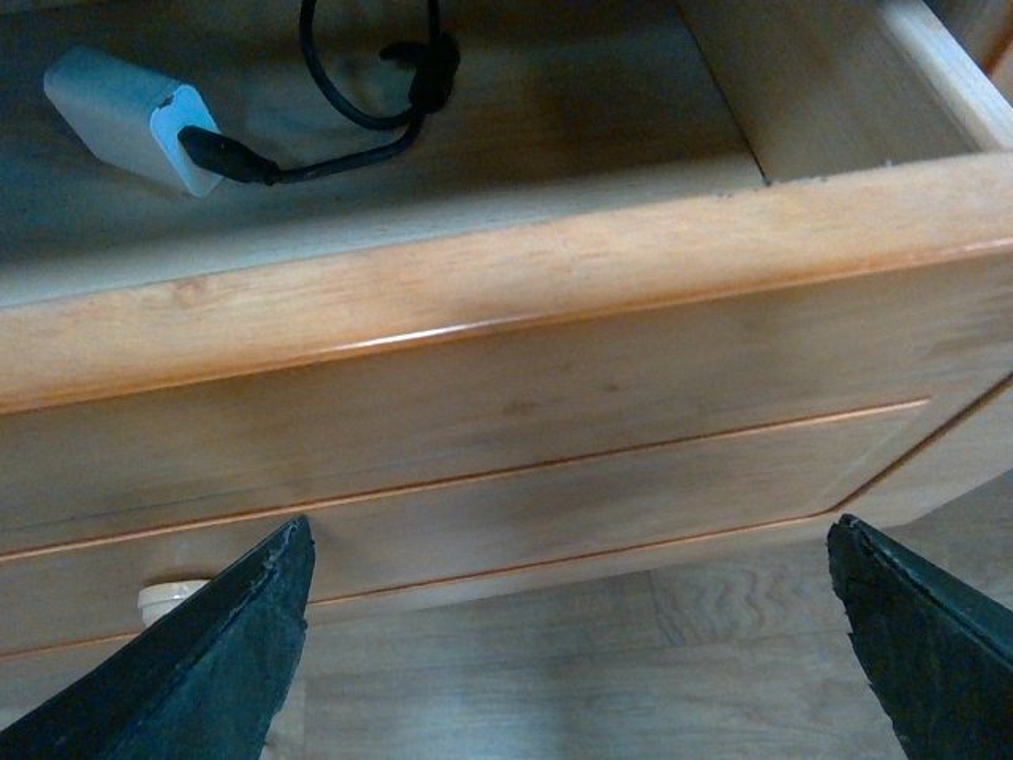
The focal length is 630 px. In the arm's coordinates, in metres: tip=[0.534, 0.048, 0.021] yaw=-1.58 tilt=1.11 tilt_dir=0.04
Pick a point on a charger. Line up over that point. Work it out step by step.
Charger: at (130, 98)
Where the gripper would land: (568, 730)
Error right in the picture ≈ -0.134 m
Error up in the picture ≈ 0.154 m
Picture right, in the arm's axes = (cos(yaw), sin(yaw)) = (cos(-1.58), sin(-1.58)) = (-0.009, -1.000)
Picture up, in the arm's axes = (-sin(yaw), cos(yaw)) = (1.000, -0.009)
Move = error right × picture right + error up × picture up = -0.134 × (-0.009, -1.000) + 0.154 × (1.000, -0.009) = (0.155, 0.133) m
Goal = tip + move = (0.534, 0.048) + (0.155, 0.133) = (0.689, 0.181) m
Length of the move = √(0.155² + 0.133²) = 0.204 m
Lined up already (within 0.02 m)? 0.204 ≥ 0.02, so no
